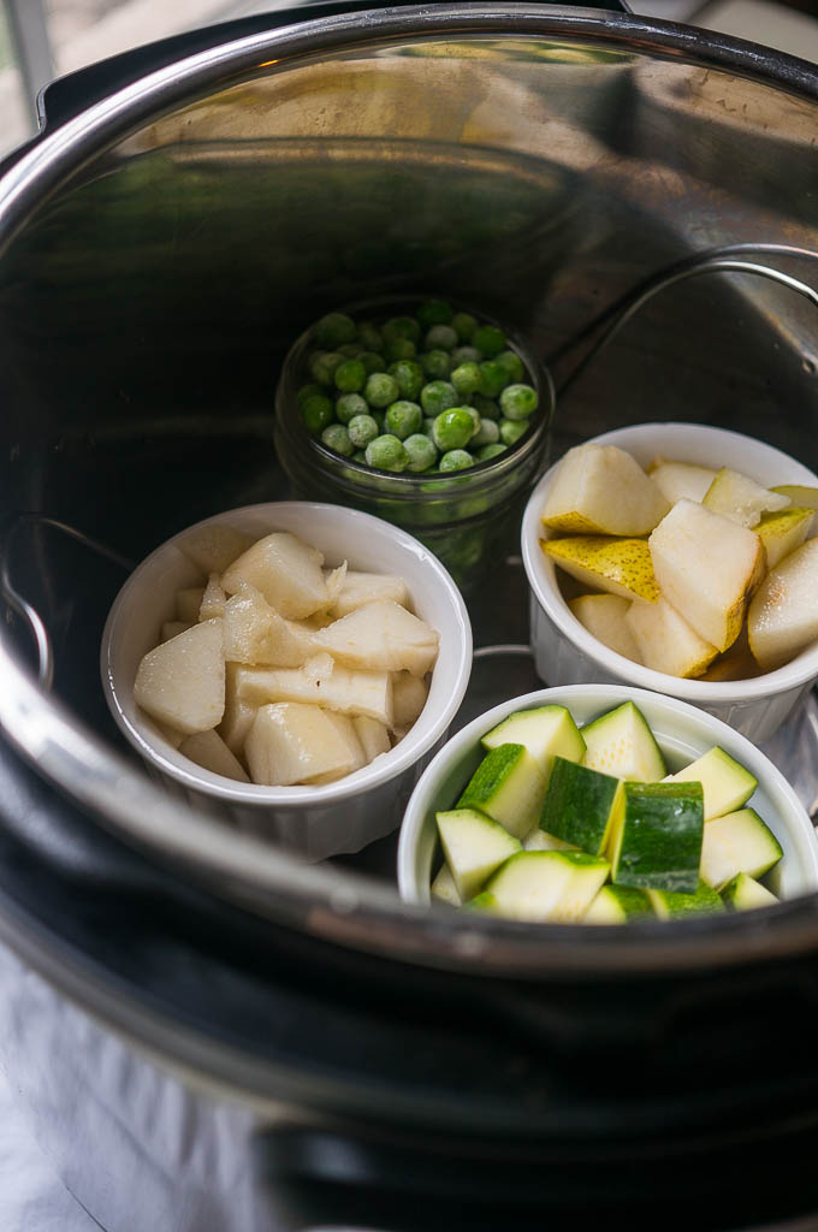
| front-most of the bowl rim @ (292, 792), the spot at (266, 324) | the bowl rim @ (292, 792) |
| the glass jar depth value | 46.2cm |
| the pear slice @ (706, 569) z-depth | 42.5cm |
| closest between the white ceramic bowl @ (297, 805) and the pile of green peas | the white ceramic bowl |
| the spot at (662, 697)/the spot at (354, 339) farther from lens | the spot at (354, 339) |
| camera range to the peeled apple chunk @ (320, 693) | 42.3cm |
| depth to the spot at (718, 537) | 42.9cm |
